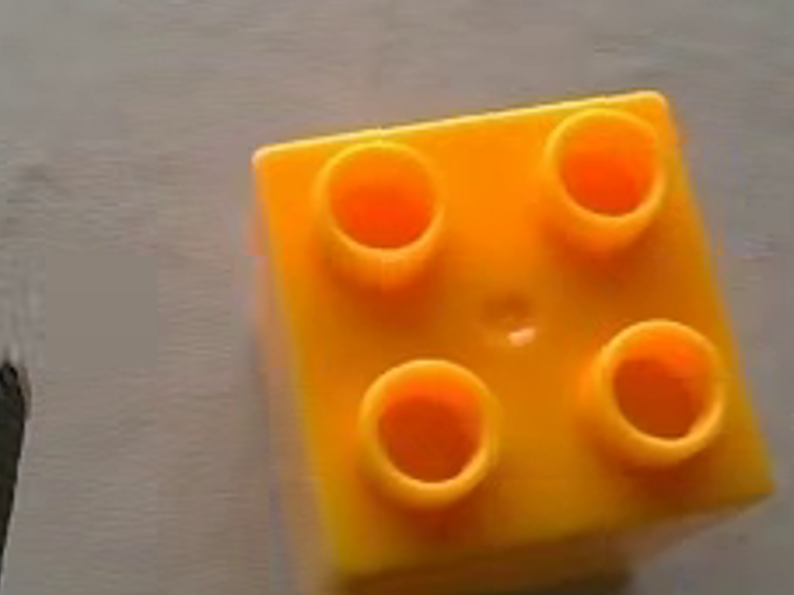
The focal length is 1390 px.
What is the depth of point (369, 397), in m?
0.090
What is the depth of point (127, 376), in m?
0.121
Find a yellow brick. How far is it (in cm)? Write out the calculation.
Position in the image: (508, 348)
Edges: (286, 391), (721, 300)
Apparent size = sqrt((721 - 286)**2 + (391 - 300)**2) = 444 px
Actual size ~ 3.0 cm
Depth = focal length * actual size / apparent size = 1390 * 3.0 / 444 = 9.4 cm
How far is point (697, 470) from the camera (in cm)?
9.0
